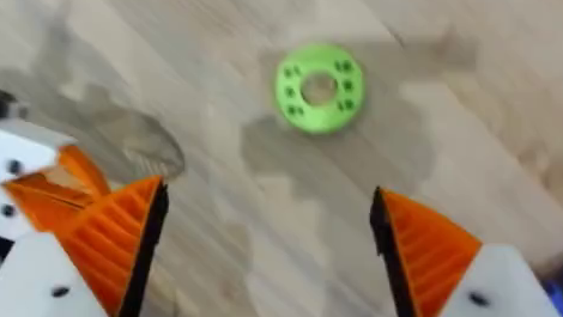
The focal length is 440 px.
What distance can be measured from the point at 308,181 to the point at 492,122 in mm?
198

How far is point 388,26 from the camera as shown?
1.443 ft

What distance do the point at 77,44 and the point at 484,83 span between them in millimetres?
422

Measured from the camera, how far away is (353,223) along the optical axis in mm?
488

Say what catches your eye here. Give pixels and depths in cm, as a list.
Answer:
- disc [319, 87]: 45.1 cm

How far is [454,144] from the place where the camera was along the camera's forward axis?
462mm

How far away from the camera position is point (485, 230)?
1.580ft

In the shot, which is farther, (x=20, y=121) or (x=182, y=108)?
(x=182, y=108)

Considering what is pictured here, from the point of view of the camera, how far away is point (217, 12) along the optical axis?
0.445 metres

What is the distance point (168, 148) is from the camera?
1.573 feet

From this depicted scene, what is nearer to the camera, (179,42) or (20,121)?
(20,121)

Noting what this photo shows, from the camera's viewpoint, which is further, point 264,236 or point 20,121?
point 264,236

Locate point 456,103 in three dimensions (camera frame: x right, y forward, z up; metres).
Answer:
(0.179, 0.452, 0.056)

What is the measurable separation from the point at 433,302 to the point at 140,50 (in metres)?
0.405

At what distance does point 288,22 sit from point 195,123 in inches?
5.66

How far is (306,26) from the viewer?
44.4 cm

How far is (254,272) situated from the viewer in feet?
1.675

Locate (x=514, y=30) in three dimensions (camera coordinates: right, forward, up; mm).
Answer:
(227, 435, 125)
